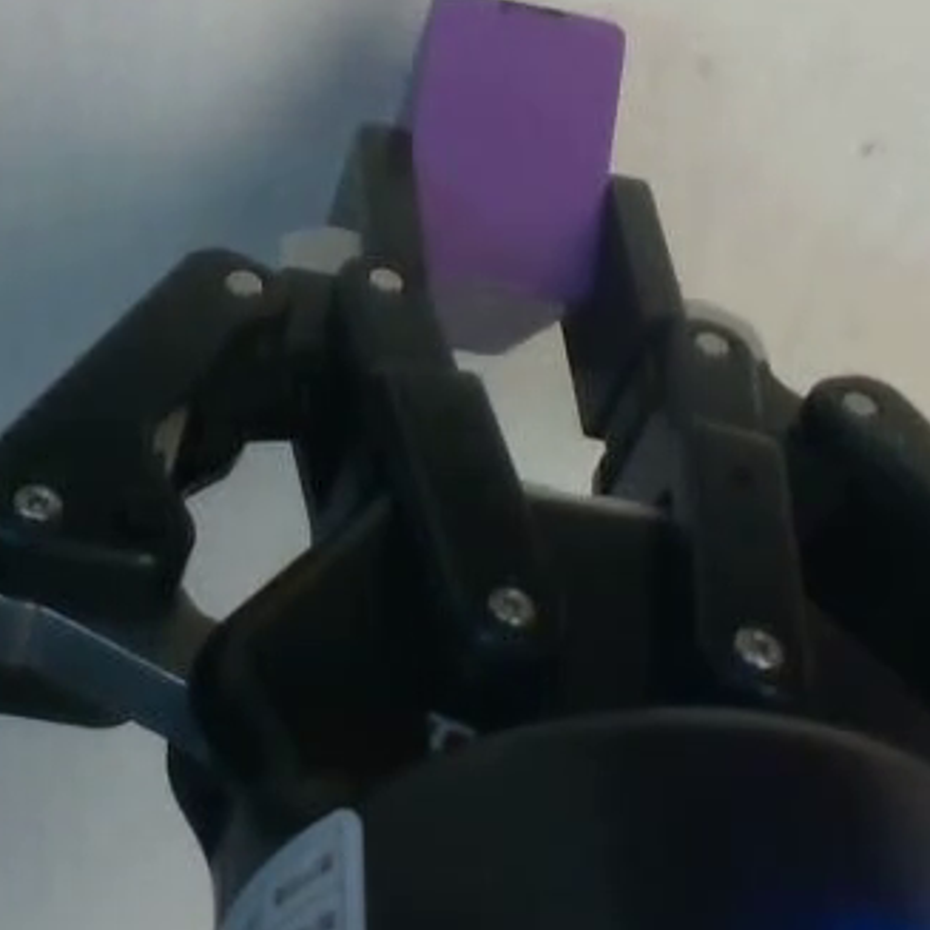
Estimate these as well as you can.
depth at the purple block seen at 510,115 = 9.0 in.
